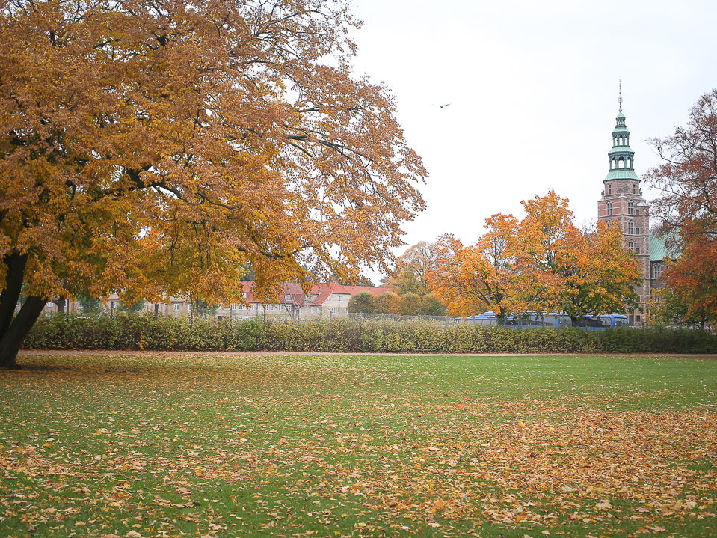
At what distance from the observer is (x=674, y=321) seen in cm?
4463

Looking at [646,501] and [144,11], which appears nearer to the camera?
[646,501]

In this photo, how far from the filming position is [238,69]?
1496 centimetres

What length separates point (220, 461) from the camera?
6.68 meters

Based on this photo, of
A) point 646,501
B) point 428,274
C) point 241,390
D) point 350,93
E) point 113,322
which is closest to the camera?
point 646,501

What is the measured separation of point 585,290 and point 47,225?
32368mm

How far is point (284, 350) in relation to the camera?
28438 mm

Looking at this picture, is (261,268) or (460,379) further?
(460,379)

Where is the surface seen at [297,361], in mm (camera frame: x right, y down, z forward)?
(-2349, 3525, 22573)

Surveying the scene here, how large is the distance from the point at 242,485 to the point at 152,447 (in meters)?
2.04

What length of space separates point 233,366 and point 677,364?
17664 millimetres

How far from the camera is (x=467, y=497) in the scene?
18.1ft

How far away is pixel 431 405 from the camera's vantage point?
11574mm

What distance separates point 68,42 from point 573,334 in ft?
94.7

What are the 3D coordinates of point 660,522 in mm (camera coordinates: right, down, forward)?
(2490, 2090, 4818)

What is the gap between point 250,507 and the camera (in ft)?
16.8

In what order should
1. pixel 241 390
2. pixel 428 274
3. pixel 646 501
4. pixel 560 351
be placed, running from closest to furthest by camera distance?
pixel 646 501 < pixel 241 390 < pixel 560 351 < pixel 428 274

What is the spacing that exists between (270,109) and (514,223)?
2714 centimetres

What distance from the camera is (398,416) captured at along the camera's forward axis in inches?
402

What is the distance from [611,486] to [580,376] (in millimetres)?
13068

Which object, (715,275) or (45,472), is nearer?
(45,472)

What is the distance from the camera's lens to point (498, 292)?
1488 inches

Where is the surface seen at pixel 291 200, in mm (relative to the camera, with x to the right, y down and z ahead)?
(-1502, -1551, 13345)
